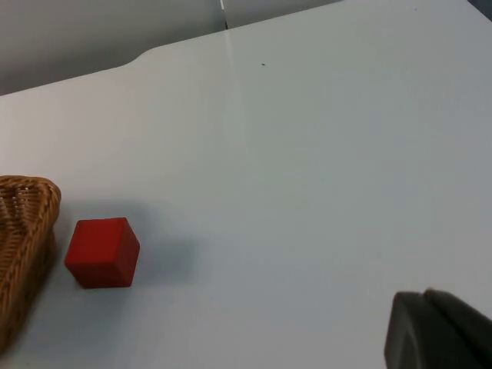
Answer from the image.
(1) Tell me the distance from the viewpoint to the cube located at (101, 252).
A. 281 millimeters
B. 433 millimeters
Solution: B. 433 millimeters
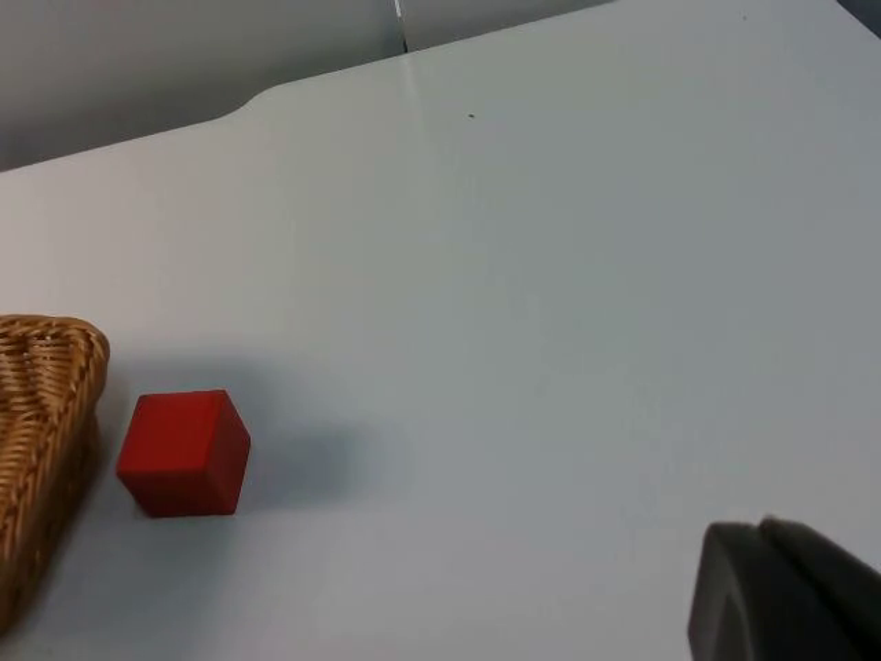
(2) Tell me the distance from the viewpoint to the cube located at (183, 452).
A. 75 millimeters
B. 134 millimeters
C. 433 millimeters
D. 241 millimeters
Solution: C. 433 millimeters
